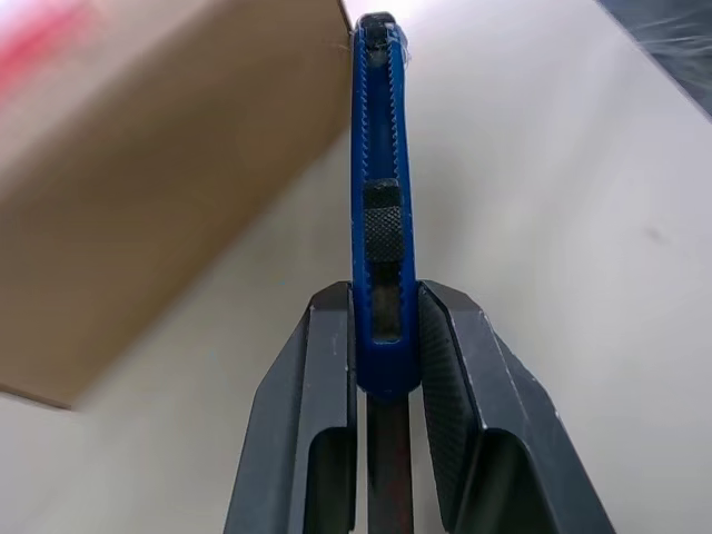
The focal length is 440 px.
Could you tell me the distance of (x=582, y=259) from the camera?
114mm

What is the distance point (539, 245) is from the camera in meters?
0.121

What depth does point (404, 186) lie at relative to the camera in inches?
3.96

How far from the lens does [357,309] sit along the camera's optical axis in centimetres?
9.0

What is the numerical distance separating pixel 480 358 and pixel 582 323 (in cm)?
5.3

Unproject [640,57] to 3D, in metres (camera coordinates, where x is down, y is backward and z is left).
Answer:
(-0.071, -0.145, -0.096)

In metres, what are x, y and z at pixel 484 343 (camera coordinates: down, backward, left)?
(0.012, -0.069, -0.020)

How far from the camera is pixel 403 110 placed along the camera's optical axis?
11.0 centimetres

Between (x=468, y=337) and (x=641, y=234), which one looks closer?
(x=468, y=337)

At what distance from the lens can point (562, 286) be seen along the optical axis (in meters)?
0.112

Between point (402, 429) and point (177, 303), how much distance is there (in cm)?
8.9

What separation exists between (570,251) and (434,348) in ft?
0.205

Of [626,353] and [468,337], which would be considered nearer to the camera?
[468,337]

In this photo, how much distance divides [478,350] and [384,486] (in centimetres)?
3.2

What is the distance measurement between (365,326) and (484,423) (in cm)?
3.4

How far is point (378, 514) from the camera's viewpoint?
77 mm

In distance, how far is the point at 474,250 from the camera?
0.126 metres

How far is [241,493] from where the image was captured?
5.4 centimetres

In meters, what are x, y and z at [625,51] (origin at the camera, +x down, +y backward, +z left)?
(-0.075, -0.149, -0.093)

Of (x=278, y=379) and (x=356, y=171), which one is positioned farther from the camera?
(x=356, y=171)
